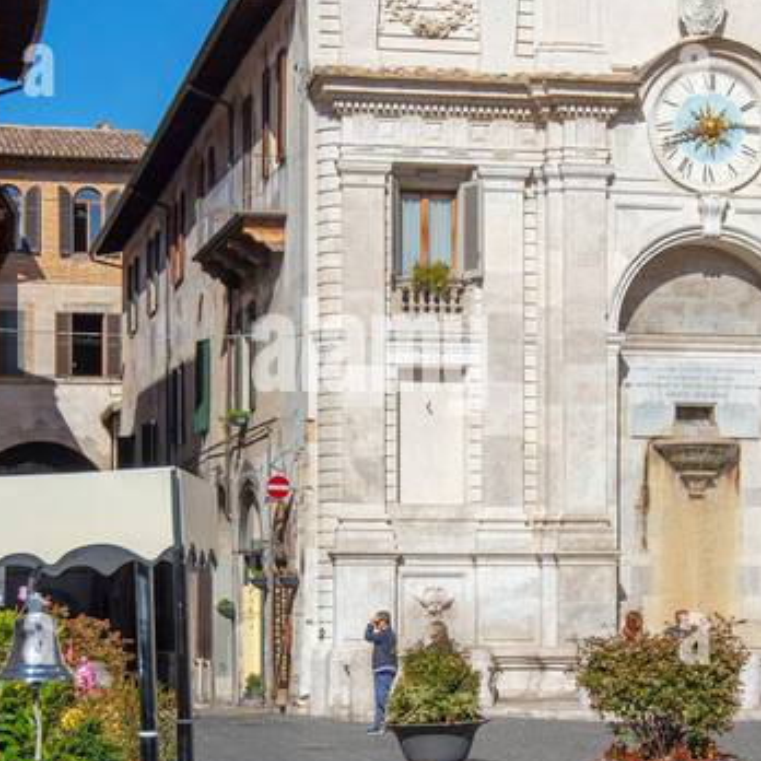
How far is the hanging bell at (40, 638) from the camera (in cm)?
675.4
